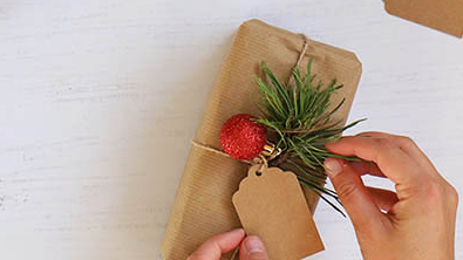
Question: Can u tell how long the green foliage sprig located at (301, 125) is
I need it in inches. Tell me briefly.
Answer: About 4.9 in, I think.

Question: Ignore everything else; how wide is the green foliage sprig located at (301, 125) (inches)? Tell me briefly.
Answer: Just about 2.6 in.

